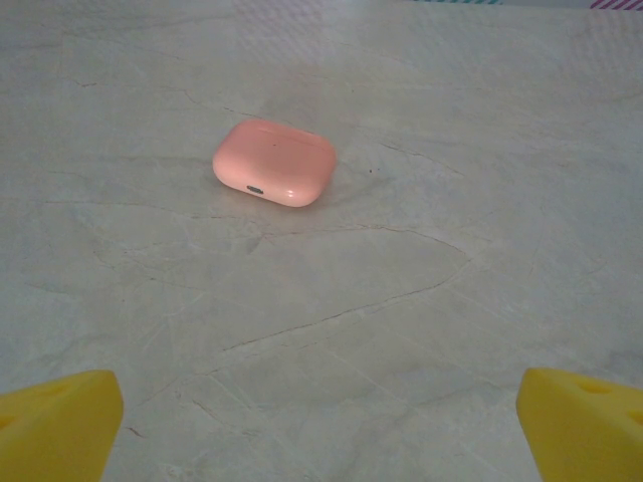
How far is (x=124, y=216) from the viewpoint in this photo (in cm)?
19.3

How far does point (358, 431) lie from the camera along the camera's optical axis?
138 mm

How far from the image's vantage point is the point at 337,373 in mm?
151

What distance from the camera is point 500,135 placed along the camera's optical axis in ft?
0.806

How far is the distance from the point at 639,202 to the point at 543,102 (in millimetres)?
95

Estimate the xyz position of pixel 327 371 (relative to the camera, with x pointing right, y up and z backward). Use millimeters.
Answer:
(4, -49, -151)

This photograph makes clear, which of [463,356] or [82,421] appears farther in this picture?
[463,356]

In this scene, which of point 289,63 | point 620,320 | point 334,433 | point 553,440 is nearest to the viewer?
point 553,440

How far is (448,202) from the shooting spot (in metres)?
0.208

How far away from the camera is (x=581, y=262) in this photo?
18.8cm

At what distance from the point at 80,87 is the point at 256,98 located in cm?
11.7

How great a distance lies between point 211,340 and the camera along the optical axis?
156 millimetres

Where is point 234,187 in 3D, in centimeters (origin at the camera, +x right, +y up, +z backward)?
(-4.1, 2.8, -19.9)

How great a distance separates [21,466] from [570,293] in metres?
0.199

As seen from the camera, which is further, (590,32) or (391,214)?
(590,32)

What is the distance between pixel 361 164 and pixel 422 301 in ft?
0.295

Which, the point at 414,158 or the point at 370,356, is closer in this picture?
the point at 370,356

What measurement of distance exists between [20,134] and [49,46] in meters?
0.105

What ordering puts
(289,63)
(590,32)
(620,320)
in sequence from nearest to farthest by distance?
(620,320)
(289,63)
(590,32)

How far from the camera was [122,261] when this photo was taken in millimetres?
177

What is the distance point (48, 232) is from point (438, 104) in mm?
239

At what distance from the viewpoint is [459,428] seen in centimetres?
14.0

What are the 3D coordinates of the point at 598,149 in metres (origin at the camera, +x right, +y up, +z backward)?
(0.175, 0.058, -0.241)
